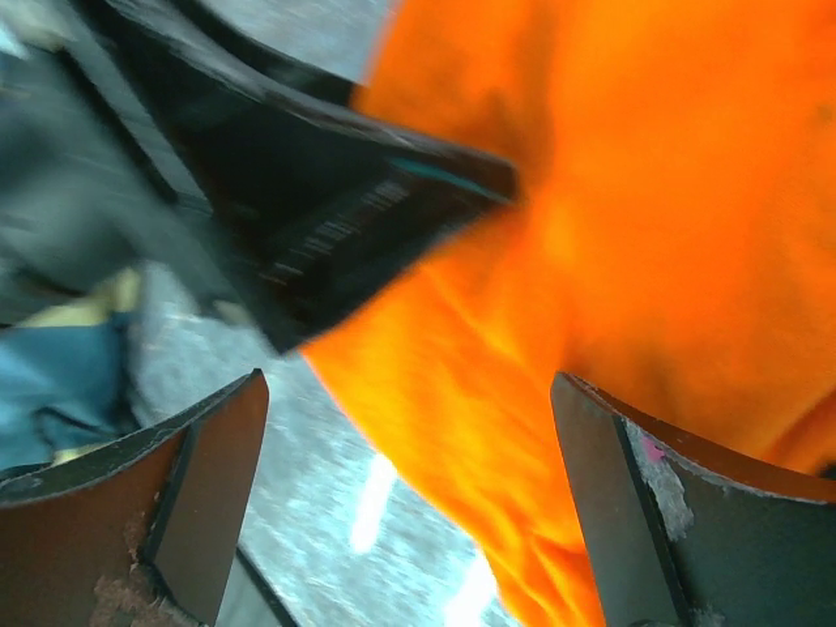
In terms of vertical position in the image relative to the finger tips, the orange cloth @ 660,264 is further up.
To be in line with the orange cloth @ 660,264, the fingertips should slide 3 inches to the right.
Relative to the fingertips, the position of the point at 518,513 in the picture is lower.
